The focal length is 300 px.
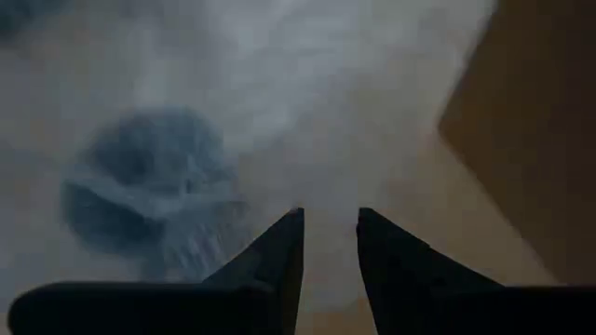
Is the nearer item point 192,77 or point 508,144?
point 508,144

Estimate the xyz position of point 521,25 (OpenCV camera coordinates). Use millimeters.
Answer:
(116, -75, 156)

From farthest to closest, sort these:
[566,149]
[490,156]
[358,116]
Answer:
[358,116], [490,156], [566,149]

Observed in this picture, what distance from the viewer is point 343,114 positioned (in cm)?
29.9

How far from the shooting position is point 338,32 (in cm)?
36.5

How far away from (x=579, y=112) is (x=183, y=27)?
1.348 ft

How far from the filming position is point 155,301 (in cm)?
3.4

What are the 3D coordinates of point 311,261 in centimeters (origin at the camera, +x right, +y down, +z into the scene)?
(0.9, 7.0, 22.8)

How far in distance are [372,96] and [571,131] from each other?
17.7 centimetres

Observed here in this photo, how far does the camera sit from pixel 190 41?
1.240 feet

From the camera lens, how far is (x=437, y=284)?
0.057 metres

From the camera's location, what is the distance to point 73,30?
1.352ft

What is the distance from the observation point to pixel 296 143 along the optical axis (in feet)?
0.938

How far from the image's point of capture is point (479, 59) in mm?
191

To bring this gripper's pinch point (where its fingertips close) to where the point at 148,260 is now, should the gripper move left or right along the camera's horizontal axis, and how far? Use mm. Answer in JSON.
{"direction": "left", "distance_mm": 131}

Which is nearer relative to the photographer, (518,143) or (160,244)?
(518,143)

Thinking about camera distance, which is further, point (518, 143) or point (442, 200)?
point (442, 200)

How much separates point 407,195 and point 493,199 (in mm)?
63

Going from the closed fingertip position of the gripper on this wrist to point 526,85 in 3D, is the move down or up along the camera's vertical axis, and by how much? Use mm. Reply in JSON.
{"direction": "up", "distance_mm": 65}

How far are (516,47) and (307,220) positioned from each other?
0.176m

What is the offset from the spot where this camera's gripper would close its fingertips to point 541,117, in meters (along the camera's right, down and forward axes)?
(0.123, -0.047, 0.056)

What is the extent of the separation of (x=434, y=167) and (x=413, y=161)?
1.8cm

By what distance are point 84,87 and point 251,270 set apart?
400 millimetres

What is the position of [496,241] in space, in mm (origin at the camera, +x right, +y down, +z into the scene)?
(147, 54, 222)

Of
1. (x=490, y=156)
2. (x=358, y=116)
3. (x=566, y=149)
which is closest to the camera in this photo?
(x=566, y=149)

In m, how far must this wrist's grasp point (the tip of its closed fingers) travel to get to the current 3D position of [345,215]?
0.139

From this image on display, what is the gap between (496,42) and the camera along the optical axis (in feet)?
0.571
